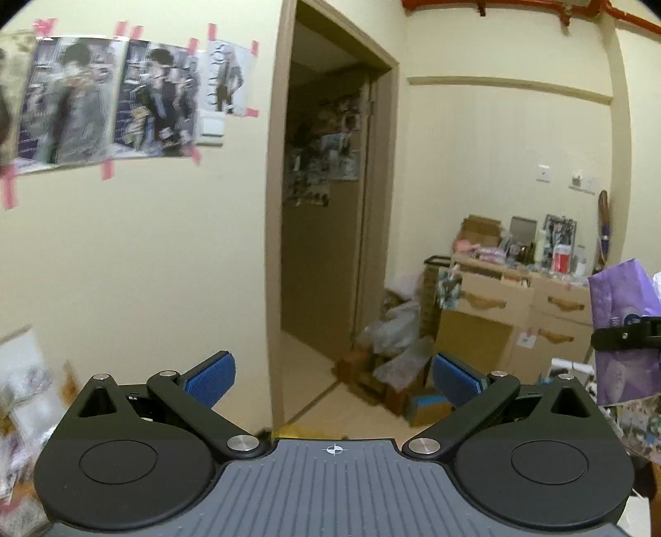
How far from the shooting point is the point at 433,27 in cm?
127.2

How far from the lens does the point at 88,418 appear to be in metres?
0.054

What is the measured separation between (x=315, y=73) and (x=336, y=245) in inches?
43.40

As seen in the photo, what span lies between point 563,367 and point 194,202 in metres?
1.278

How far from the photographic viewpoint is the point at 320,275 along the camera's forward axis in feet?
6.332

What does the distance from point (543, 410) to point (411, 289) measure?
69.01 inches

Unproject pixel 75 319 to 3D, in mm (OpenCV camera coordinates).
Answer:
(-501, 71, 433)

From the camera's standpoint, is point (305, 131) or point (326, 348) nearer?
point (305, 131)

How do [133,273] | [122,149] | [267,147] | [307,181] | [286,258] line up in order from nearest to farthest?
[122,149] < [133,273] < [267,147] < [307,181] < [286,258]

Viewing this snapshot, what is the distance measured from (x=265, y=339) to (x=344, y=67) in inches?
58.60

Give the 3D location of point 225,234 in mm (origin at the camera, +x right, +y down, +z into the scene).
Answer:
(-276, -121, 737)

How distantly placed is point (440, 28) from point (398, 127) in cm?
73.7

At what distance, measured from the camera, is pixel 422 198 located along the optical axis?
5.600 feet

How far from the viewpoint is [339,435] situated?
1349 mm

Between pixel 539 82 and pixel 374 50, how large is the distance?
89.3 centimetres

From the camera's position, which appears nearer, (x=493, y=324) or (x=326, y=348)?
(x=493, y=324)

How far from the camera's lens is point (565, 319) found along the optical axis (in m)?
1.061

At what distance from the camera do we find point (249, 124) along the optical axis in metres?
0.710

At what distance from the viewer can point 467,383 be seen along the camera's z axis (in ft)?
0.326

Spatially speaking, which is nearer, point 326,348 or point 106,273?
point 106,273

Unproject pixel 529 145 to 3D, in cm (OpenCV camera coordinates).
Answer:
(104.5, -73.4, 128.0)

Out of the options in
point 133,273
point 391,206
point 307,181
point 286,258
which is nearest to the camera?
point 133,273

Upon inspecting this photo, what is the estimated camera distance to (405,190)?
5.750ft
